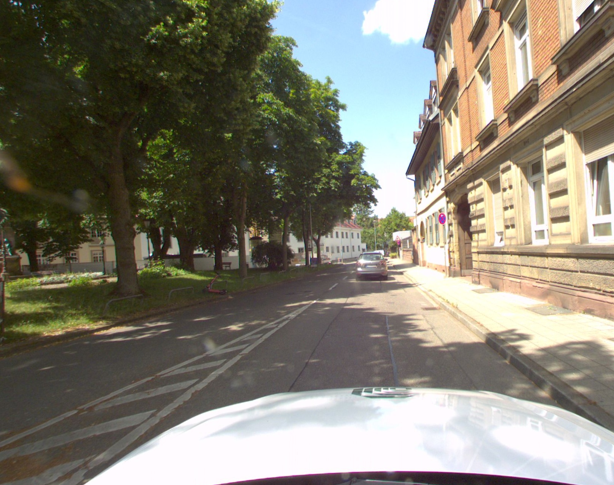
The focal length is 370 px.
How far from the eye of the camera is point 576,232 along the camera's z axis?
6324 millimetres

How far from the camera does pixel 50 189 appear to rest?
17.1m

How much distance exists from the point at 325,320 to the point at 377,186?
24.7 m

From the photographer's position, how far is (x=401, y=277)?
22.3m

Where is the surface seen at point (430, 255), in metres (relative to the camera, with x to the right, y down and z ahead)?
(8.66, 0.89, 24.21)

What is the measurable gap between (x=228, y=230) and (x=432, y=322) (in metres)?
38.0

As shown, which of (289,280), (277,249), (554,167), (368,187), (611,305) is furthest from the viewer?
(277,249)

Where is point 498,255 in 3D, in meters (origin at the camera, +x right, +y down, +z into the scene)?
(5.98, 0.39, 10.48)

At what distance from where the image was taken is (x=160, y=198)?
26087mm

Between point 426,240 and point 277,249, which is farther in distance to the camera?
point 277,249

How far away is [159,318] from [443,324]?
28.4 feet

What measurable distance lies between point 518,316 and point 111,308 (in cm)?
1201

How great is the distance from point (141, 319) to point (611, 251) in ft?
38.9

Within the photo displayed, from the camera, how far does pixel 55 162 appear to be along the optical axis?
1522 centimetres

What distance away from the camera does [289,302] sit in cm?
1265

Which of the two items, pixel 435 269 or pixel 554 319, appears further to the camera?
pixel 435 269

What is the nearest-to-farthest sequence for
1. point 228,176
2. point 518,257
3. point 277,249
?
point 518,257 < point 228,176 < point 277,249

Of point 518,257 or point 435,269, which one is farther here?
point 435,269

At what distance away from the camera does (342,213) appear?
48115 mm

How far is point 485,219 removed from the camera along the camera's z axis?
11642 mm

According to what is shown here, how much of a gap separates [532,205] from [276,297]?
9693 millimetres

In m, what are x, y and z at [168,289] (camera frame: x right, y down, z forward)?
(-5.96, 2.10, 18.01)

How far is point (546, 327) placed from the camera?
18.0 feet
